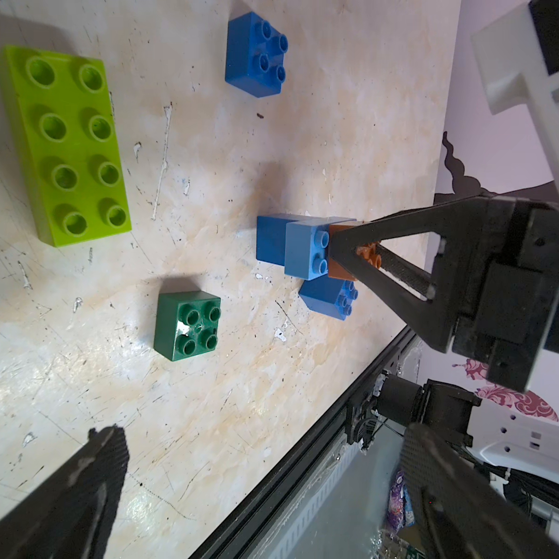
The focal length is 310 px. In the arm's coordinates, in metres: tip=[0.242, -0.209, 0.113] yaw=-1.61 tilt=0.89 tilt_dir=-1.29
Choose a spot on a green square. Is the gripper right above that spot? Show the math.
Green square: pixel (187, 319)
Where the gripper would land: (107, 343)
Gap right in the image ≈ 0.036 m
Gap up in the image ≈ 0.006 m
Image right, in the arm's axes = (cos(yaw), sin(yaw)) = (cos(-1.61), sin(-1.61)) = (-0.039, -0.999)
Image up, in the arm's axes = (-sin(yaw), cos(yaw)) = (0.999, -0.039)
Move = gap right * image right + gap up * image up = 0.036 * (-0.039, -0.999) + 0.006 * (0.999, -0.039) = (0.005, -0.036) m
New position = tip + move = (0.242, -0.209) + (0.005, -0.036) = (0.247, -0.245) m
Length of the move = sqrt(0.005^2 + (-0.036)^2) = 0.036 m
Lined up (within 0.02 m)? 0.036 >= 0.02, so no
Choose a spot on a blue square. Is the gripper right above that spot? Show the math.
Blue square: pixel (255, 43)
Where the gripper would land: (107, 343)
Gap right in the image ≈ 0.088 m
Gap up in the image ≈ 0.149 m
Image right, in the arm's axes = (cos(yaw), sin(yaw)) = (cos(-1.61), sin(-1.61)) = (-0.039, -0.999)
Image up, in the arm's axes = (-sin(yaw), cos(yaw)) = (0.999, -0.039)
Move = gap right * image right + gap up * image up = 0.088 * (-0.039, -0.999) + 0.149 * (0.999, -0.039) = (0.145, -0.094) m
New position = tip + move = (0.242, -0.209) + (0.145, -0.094) = (0.387, -0.303) m
Length of the move = sqrt(0.145^2 + (-0.094)^2) = 0.173 m
Lined up (within 0.02 m)? 0.173 >= 0.02, so no
